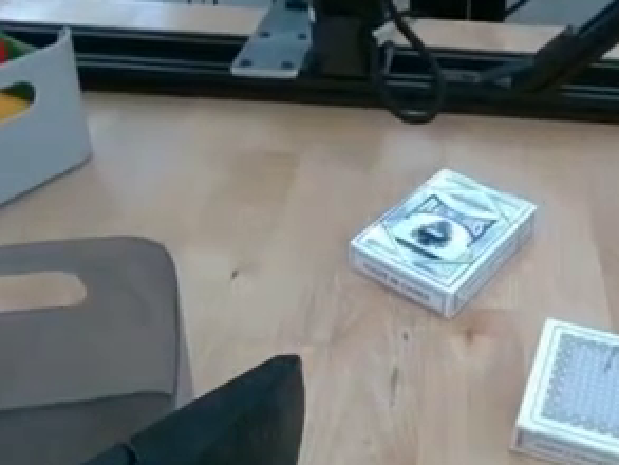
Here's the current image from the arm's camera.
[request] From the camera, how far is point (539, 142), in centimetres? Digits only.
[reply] 46.4
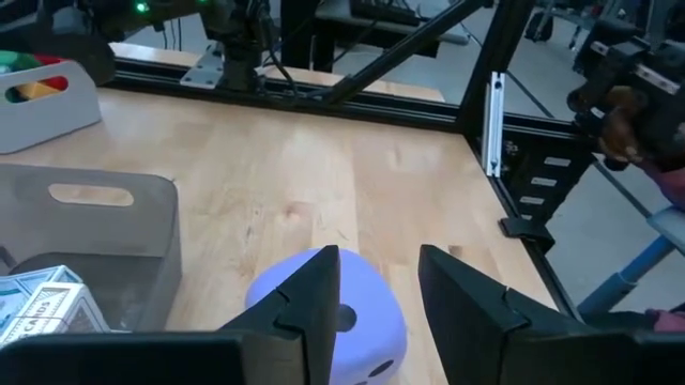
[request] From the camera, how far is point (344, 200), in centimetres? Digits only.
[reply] 38.8
